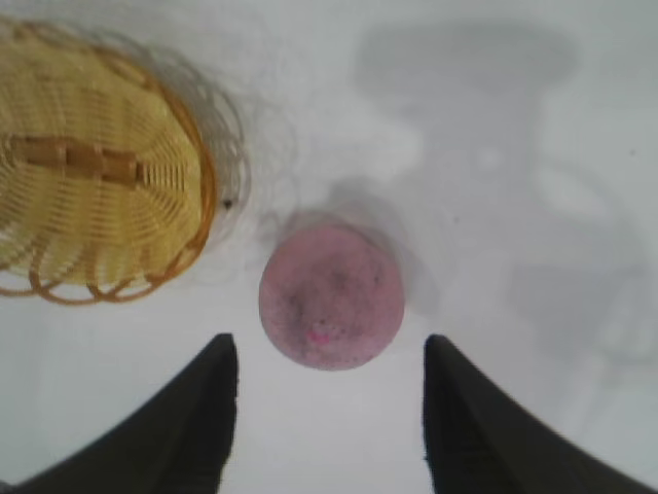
Width-wise, the peach at x=330, y=297 comes in at 61 millimetres.
The real-world distance between the basket at x=93, y=196 and the peach at x=330, y=297 is approximately 129 millimetres.
